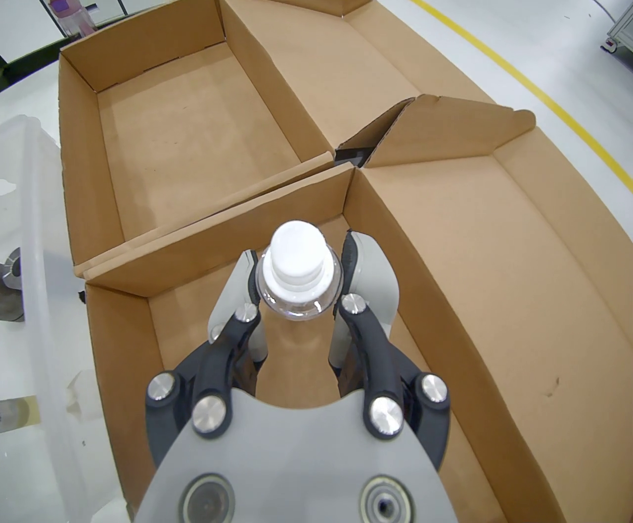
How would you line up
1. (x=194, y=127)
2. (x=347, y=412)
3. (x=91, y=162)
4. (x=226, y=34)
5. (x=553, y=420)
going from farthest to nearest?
1. (x=226, y=34)
2. (x=194, y=127)
3. (x=91, y=162)
4. (x=553, y=420)
5. (x=347, y=412)

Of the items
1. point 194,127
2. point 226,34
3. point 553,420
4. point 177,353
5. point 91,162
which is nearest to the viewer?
point 553,420

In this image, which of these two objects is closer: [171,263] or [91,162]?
[171,263]

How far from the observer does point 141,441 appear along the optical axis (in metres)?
0.145

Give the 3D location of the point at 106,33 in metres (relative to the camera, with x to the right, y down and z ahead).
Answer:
(-0.255, -0.275, 0.267)

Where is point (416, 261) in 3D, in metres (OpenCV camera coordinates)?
(0.073, 0.007, 0.159)

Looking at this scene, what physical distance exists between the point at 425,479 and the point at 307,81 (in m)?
0.276

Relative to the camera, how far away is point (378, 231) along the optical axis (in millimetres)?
190

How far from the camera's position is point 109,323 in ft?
0.537

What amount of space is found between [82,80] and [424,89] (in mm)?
462

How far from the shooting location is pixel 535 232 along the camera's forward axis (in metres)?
0.222

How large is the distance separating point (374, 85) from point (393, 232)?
204 mm

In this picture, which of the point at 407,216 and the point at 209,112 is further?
the point at 209,112

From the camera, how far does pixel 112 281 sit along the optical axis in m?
0.172

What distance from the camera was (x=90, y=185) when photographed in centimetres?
22.2

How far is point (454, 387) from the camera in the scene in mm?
169

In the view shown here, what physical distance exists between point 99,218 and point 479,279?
1.065 feet

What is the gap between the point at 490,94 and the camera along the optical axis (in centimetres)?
115.1

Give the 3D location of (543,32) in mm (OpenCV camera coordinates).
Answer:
(1698, -1569, 1436)

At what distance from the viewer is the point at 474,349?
0.450 feet

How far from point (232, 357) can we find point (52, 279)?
0.290 meters

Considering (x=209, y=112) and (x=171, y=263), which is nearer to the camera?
(x=171, y=263)

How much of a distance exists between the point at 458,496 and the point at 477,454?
3.5 centimetres
